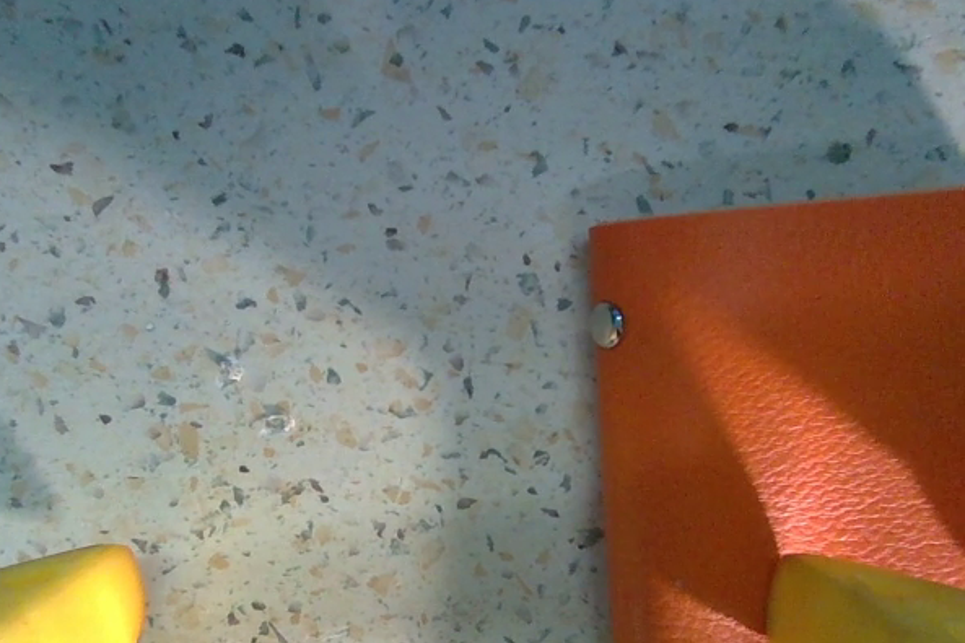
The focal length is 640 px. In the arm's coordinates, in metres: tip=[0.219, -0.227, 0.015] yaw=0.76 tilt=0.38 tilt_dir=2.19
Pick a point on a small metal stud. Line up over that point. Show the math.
Small metal stud: at (607, 326)
Where the gripper would land: (450, 561)
Gap right in the image ≈ 0.022 m
Gap up in the image ≈ 0.039 m
Image right, in the arm's axes = (cos(yaw), sin(yaw)) = (cos(0.76), sin(0.76)) = (0.725, 0.689)
Image up, in the arm's axes = (-sin(yaw), cos(yaw)) = (-0.689, 0.725)
Move = gap right × image right + gap up × image up = 0.022 × (0.725, 0.689) + 0.039 × (-0.689, 0.725) = (-0.011, 0.043) m
Target = tip + move = (0.219, -0.227) + (-0.011, 0.043) = (0.208, -0.184) m
Distance to move = √((-0.011)² + 0.043²) = 0.044 m
Lined up already (within 0.02 m)? 0.044 ≥ 0.02, so no
